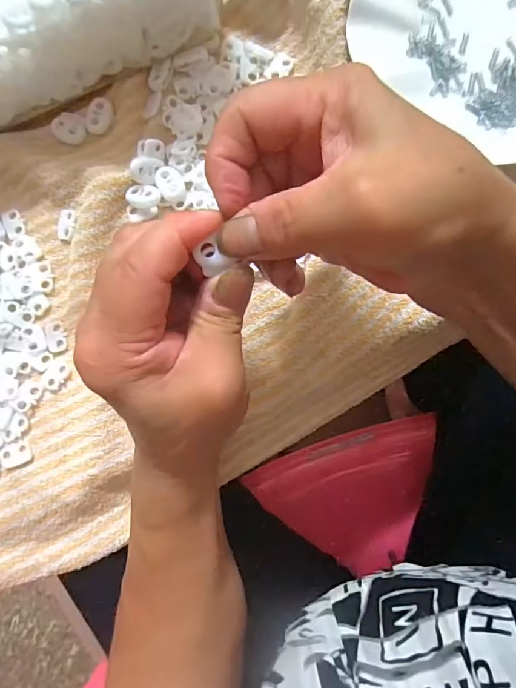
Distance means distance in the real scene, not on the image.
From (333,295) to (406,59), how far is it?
14.5 cm

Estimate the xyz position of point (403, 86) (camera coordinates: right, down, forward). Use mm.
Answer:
(83, -148, 250)

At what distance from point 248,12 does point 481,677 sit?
0.369 m

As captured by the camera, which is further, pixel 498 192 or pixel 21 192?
pixel 21 192

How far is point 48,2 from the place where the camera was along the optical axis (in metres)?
0.205

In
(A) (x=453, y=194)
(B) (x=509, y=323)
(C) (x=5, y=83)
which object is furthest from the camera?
(C) (x=5, y=83)

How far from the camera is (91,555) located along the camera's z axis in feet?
0.882

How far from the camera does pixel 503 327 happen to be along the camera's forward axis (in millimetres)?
179

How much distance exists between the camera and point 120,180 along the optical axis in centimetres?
26.1

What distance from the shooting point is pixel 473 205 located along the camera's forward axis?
0.138 meters

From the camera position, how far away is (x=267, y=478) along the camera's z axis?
0.481 meters

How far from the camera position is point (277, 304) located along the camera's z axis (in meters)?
0.257

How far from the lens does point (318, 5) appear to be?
24.5 centimetres

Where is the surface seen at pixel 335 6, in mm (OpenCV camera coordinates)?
(43, -188, 243)

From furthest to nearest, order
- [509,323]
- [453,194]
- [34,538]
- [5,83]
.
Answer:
[34,538] → [5,83] → [509,323] → [453,194]

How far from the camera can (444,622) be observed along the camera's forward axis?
21.8 centimetres

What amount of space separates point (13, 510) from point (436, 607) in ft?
0.802

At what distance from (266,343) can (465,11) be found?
0.753ft

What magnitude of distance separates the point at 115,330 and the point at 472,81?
0.813 feet

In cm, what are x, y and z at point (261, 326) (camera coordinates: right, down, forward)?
(0.2, -1.0, 25.7)

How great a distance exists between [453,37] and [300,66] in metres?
0.090

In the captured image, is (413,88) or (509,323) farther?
(413,88)

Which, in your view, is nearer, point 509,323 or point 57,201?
point 509,323
